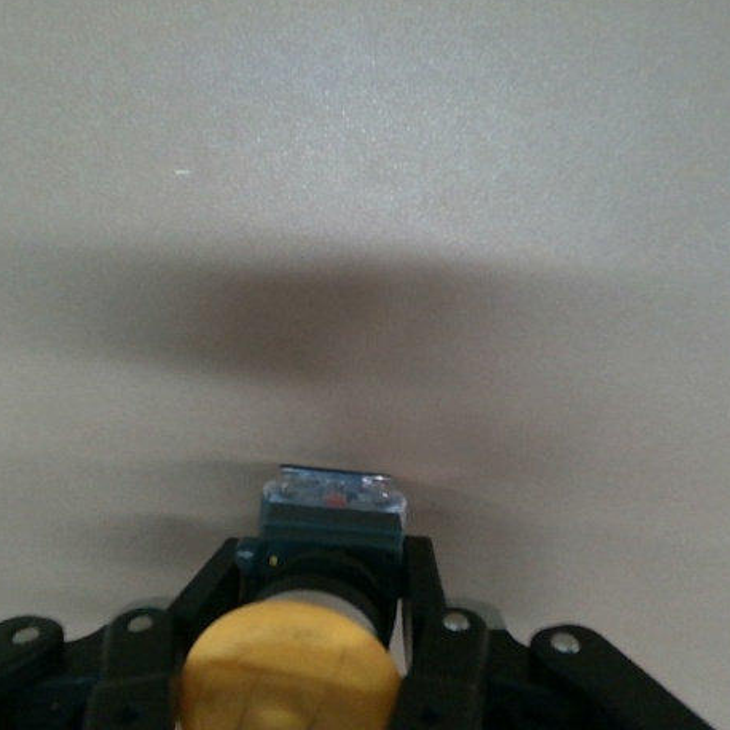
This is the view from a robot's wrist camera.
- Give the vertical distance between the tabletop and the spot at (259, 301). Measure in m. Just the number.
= 0.000
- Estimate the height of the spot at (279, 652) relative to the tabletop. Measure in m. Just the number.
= 0.074
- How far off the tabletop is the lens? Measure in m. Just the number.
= 0.163
